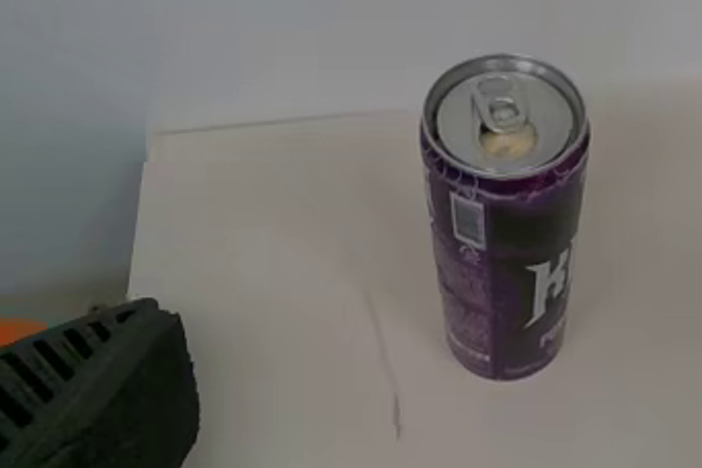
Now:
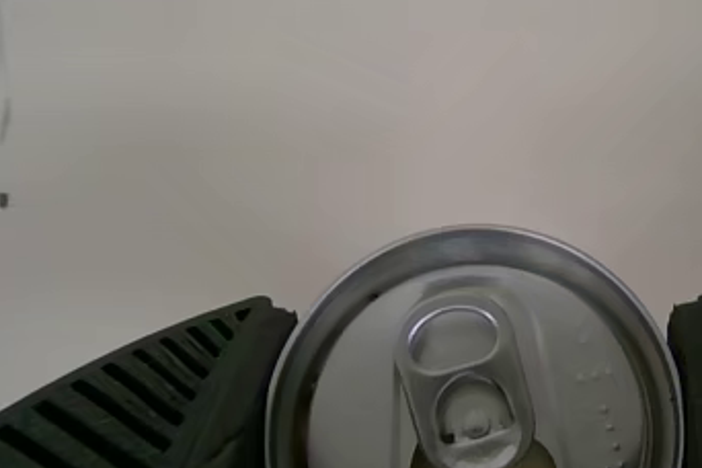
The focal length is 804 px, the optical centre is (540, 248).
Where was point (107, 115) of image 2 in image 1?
[484, 405]
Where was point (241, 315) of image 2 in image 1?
on the gripper
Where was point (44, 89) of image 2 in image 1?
[425, 385]
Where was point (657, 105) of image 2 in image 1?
out of view
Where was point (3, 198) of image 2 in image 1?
out of view
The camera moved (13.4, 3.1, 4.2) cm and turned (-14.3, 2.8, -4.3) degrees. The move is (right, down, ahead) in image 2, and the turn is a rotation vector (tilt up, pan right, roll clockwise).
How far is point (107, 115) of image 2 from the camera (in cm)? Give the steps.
Same point in image 1: (484, 405)
Lens distortion: small
Corrected for the turn = (484, 405) rotated by (14.3, -2.8, 4.3) degrees = (441, 197)
Disparity in x = 441 − 107 = 334 px
Pixels from centre = 441 − 540 = -99 px
Depth = (focal length × move right − pixels from centre × move ahead) ÷ disparity = (804 × 13.4 − (-99) × 4.2) ÷ 334 = (10773.6 − (-415.8)) ÷ 334 = 11189.4 ÷ 334 = 33.5 cm
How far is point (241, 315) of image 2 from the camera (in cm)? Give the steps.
Same point in image 1: it moves with the camera, so can't triangulate
Estimated depth ≈ 11.8 cm
